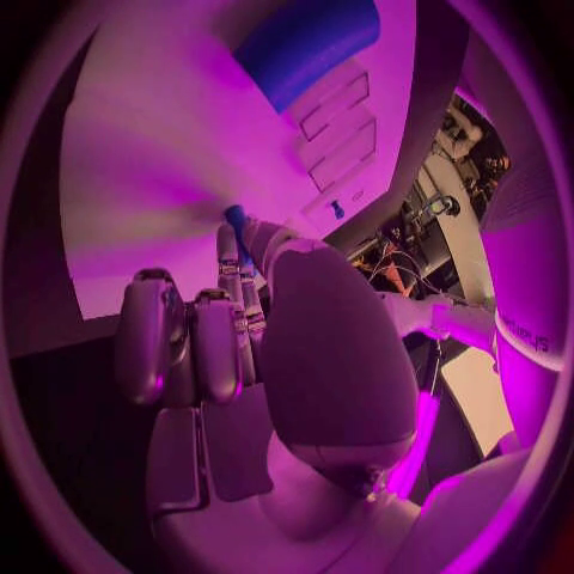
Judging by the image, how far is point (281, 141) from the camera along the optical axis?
0.102m

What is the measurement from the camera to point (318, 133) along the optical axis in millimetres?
94

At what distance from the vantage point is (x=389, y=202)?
1.165ft

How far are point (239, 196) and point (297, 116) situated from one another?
7.2cm

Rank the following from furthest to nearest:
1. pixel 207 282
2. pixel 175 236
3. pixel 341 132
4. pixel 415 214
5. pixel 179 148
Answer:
1. pixel 415 214
2. pixel 207 282
3. pixel 175 236
4. pixel 341 132
5. pixel 179 148

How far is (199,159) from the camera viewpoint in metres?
0.082

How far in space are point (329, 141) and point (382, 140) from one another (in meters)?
0.099

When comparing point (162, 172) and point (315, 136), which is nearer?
point (162, 172)

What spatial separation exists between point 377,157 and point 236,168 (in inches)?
6.95

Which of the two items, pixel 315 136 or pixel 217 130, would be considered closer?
pixel 217 130

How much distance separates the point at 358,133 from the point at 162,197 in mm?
152

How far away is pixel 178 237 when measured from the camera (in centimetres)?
12.6

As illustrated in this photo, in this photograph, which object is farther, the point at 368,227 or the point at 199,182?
the point at 368,227

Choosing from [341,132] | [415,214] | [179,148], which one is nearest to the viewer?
[179,148]

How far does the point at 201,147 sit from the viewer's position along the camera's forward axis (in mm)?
77

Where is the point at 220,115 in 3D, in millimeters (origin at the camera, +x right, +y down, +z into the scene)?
(-35, -77, 67)

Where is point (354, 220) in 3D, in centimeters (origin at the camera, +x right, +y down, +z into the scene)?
(16.9, -12.2, 34.2)

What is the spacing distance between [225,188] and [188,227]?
0.148 ft

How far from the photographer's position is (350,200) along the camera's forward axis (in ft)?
0.755

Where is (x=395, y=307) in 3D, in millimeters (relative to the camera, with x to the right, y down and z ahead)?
(318, 50, 386)

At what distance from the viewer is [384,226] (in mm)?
571

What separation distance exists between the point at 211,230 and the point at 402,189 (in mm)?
442

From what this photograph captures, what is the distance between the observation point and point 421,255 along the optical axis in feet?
3.330
